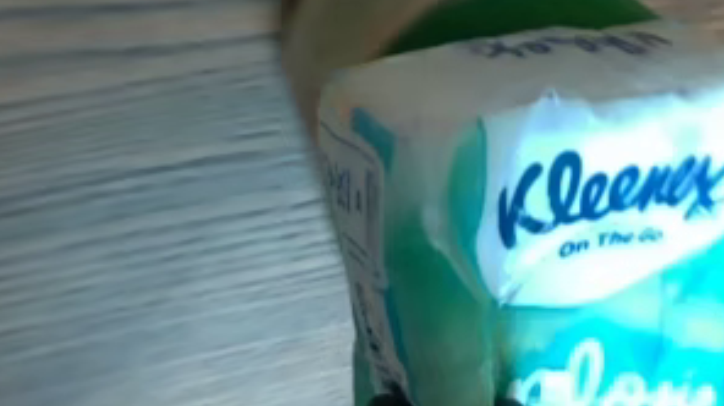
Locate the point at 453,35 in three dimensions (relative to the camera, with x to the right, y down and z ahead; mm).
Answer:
(13, -24, 113)

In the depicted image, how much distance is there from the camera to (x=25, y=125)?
0.18m

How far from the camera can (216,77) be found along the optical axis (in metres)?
0.18

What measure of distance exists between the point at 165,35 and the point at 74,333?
0.269ft

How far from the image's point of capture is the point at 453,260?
8.0 cm

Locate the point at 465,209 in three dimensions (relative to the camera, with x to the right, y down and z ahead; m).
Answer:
(0.010, 0.001, 0.079)

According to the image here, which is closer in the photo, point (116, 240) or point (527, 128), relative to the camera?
point (527, 128)

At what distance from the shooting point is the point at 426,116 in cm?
8.0

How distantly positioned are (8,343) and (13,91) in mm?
67

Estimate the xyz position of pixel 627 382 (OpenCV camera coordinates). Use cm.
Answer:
(3.2, 2.2, 9.5)

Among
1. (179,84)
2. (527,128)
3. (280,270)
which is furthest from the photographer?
(280,270)

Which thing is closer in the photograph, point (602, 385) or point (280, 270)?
point (602, 385)

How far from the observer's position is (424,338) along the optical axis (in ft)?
0.27

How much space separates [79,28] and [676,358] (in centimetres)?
13.5

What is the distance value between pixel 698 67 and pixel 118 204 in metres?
0.14

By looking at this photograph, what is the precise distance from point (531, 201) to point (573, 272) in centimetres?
1.1

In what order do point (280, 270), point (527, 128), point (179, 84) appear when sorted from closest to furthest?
point (527, 128) < point (179, 84) < point (280, 270)

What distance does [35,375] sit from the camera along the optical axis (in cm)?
21.2

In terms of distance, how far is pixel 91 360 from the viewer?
213mm

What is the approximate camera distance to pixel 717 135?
3.22 inches

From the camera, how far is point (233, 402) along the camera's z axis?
23.1 cm

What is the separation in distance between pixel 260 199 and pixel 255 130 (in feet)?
0.06

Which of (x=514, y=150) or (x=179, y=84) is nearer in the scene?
(x=514, y=150)
